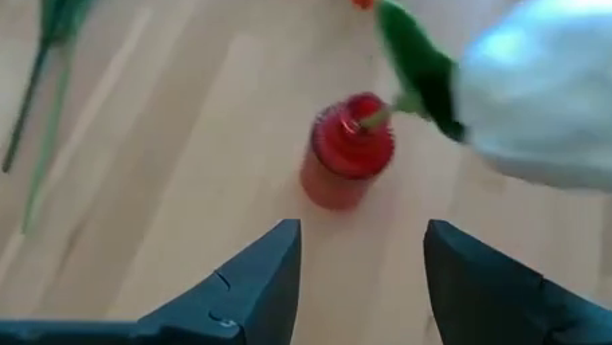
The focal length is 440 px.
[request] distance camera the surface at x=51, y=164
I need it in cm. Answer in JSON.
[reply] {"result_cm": 35.6}
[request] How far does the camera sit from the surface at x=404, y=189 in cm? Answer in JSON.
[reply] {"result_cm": 38.8}
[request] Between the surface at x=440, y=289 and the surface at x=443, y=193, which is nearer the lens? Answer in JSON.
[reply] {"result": "surface at x=440, y=289"}
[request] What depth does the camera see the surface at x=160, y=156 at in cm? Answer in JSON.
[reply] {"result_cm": 37.0}
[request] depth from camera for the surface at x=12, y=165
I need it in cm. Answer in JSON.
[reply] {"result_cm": 35.2}
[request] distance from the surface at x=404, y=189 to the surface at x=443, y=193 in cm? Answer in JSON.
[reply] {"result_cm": 3.6}
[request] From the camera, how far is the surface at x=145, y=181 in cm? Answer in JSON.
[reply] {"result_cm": 36.1}
